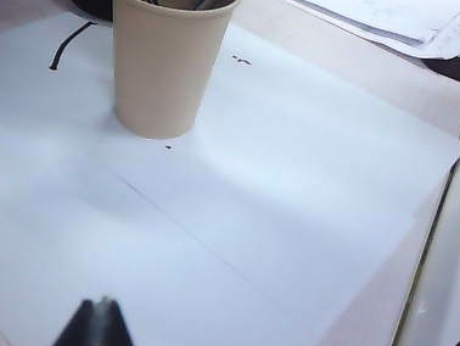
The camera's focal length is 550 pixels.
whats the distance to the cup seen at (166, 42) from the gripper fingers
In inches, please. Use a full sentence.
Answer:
The separation between the fingertips and the cup seen at (166, 42) measures 8.3 in.
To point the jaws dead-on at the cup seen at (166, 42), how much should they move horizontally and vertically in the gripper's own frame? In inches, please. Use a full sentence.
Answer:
The sideways and vertical offset from the gripper's axis to the cup seen at (166, 42) is 0.5 in to the right and 1.5 in down.
